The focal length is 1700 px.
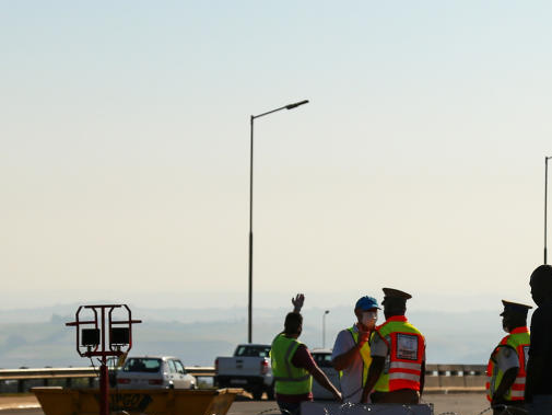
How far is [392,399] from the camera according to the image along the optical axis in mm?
14459

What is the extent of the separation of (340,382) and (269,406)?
3221cm

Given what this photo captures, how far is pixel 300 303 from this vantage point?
645 inches

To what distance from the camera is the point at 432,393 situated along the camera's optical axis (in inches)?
2375

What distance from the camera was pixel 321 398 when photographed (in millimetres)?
18619

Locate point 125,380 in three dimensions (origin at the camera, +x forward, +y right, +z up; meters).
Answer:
(44.50, -3.91, -4.49)

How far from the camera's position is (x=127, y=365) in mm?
48204

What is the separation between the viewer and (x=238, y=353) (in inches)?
2136

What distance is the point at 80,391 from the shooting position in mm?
19180

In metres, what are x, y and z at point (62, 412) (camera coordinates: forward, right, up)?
(19.30, -2.39, -2.30)

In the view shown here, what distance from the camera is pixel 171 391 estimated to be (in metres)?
18.8

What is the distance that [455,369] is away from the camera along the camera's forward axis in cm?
7524

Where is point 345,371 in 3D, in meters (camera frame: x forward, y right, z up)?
(15.18, 0.62, -1.46)
